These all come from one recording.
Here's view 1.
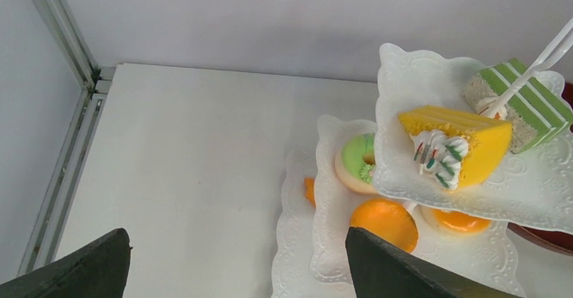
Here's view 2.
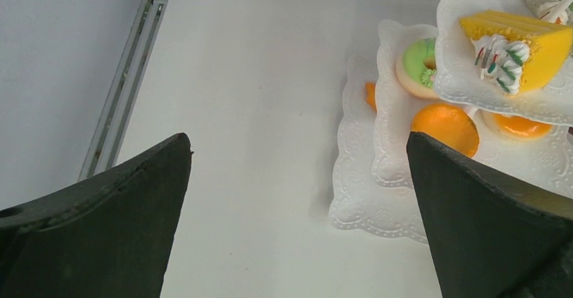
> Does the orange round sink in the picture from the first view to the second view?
no
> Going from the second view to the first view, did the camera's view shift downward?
no
